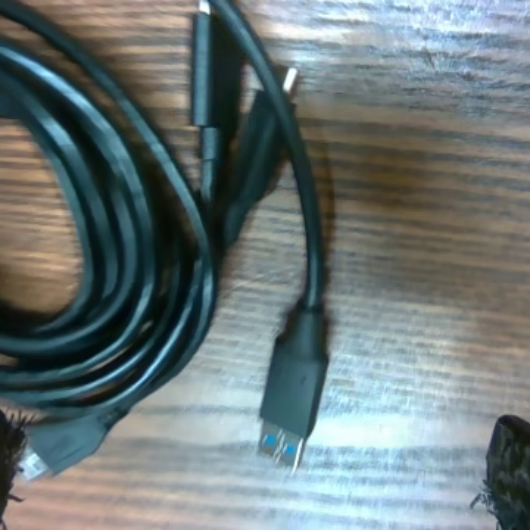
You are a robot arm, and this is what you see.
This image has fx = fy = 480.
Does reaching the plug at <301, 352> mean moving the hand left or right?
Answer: right
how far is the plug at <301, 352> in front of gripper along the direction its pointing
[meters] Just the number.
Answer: 0.024
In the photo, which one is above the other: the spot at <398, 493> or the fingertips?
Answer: the fingertips
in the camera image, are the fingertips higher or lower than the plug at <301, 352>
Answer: lower
